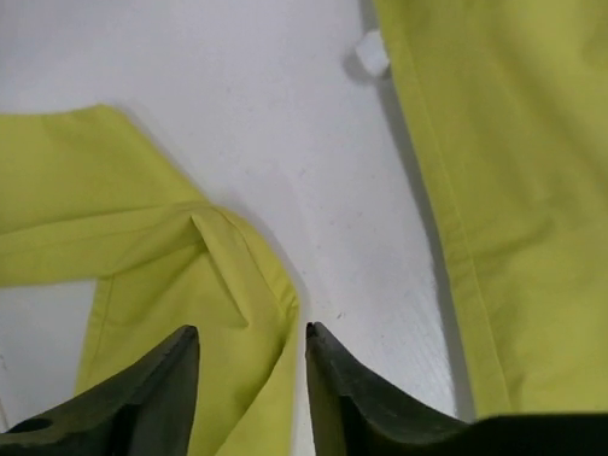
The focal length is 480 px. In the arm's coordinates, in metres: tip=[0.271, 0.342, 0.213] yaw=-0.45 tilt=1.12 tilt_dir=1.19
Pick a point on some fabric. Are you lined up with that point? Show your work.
Fabric: at (58, 197)
Spot straight below the gripper: (294, 361)
Offset right in the picture ≈ -0.178 m
Offset up in the picture ≈ 0.124 m
Picture right, in the arm's axes = (cos(yaw), sin(yaw)) = (cos(-0.45), sin(-0.45)) = (0.900, -0.435)
Picture up, in the arm's axes = (-sin(yaw), cos(yaw)) = (0.435, 0.900)
Move = offset right × picture right + offset up × picture up = -0.178 × (0.900, -0.435) + 0.124 × (0.435, 0.900) = (-0.106, 0.189) m
Target = tip + move = (0.271, 0.342) + (-0.106, 0.189) = (0.165, 0.531) m
Length of the move = √((-0.106)² + 0.189²) = 0.217 m
Lined up (within 0.02 m)? 0.217 ≥ 0.02, so no
